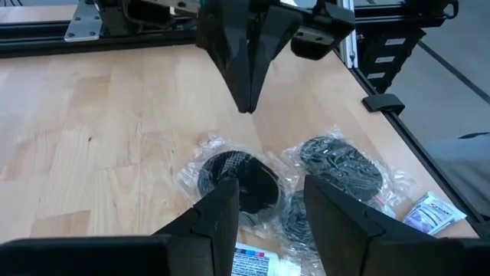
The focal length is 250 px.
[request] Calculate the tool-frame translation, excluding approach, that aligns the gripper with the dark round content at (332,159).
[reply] right by 8.5 centimeters and down by 5.9 centimeters
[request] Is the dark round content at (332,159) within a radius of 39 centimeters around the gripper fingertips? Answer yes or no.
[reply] yes
